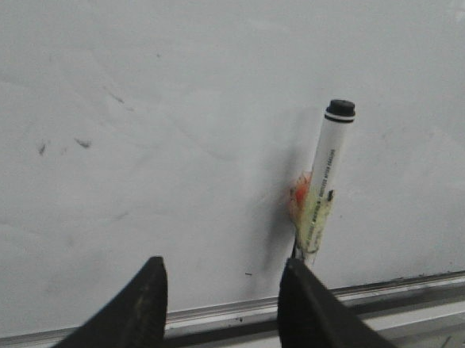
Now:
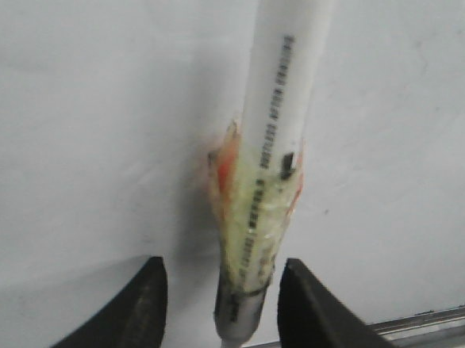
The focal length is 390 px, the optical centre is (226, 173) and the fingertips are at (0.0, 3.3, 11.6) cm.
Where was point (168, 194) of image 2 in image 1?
[269, 208]
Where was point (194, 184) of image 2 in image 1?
[281, 203]
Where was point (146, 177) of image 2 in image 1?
[261, 200]
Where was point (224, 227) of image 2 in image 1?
[299, 222]
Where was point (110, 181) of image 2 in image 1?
[247, 203]
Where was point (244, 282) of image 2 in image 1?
[308, 247]
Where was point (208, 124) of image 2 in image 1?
[290, 176]
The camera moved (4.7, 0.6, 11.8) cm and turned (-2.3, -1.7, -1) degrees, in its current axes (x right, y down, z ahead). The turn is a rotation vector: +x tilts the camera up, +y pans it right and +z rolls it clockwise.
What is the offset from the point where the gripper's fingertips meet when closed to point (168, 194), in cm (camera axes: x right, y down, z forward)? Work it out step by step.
In image 1: (269, 208)
Lens distortion: small
Without the rotation = (269, 208) rotated by (2.3, 1.7, 1) degrees = (280, 193)
Disparity in x = 280 - 168 = 112 px
Pixels from centre = 280 - 226 = 54 px
Depth = (focal length * move right - pixels from centre * move ahead) / disparity = (390 * 4.7 - 54 * 11.8) / 112 = (1833 - 637.2) / 112 = 1195.8 / 112 = 10.7 cm
Right of the camera = (x - centre x) * depth / focal length = (168 - 226) * 10.7 / 390 = -1.6 cm
Down from the camera = (y - centre y) * depth / focal length = (194 - 173) * 10.7 / 390 = 0.6 cm
Offset = (right, down, depth) - fingertips = (-1.6, 0.6, 10.7) - (0.0, 3.3, 11.6) = (-1.6, -2.7, -0.9) cm
Is that point where the fingertips would close? no
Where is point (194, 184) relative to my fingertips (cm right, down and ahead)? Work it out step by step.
In image 1: (281, 203)
Lens distortion: small
Without the rotation = (281, 203) rotated by (2.3, 1.7, 1) degrees = (292, 188)
Disparity in x = 292 - 194 = 98 px
Pixels from centre = 292 - 226 = 66 px
Depth = (focal length * move right - pixels from centre * move ahead) / disparity = (390 * 4.7 - 66 * 11.8) / 98 = (1833 - 778.8) / 98 = 1054.2 / 98 = 10.8 cm
Right of the camera = (x - centre x) * depth / focal length = (194 - 226) * 10.8 / 390 = -0.9 cm
Down from the camera = (y - centre y) * depth / focal length = (184 - 173) * 10.8 / 390 = 0.3 cm
Offset = (right, down, depth) - fingertips = (-0.9, 0.3, 10.8) - (0.0, 3.3, 11.6) = (-0.9, -3.0, -0.8) cm
Is that point where the fingertips would close? no
